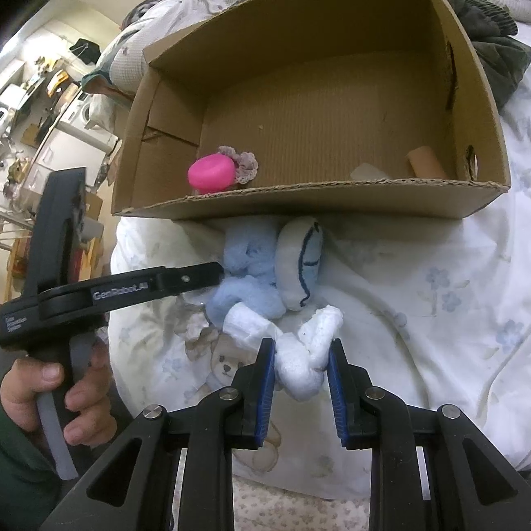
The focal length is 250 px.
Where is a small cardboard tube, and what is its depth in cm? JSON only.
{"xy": [425, 161], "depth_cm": 15.5}
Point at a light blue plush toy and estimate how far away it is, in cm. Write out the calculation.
Location: (249, 282)
Edge pixels: (226, 271), (317, 274)
Span in pixels = √((317 − 226)² + (274 − 271)²) = 91 px
True span ≈ 6.4 cm
Depth = focal length × true span / span in pixels = 250 × 6.4 / 91 = 17.6 cm
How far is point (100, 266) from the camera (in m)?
1.334
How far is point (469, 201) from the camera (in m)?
0.099
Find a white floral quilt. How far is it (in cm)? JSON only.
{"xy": [508, 266], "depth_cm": 12.8}
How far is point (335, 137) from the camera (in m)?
0.190
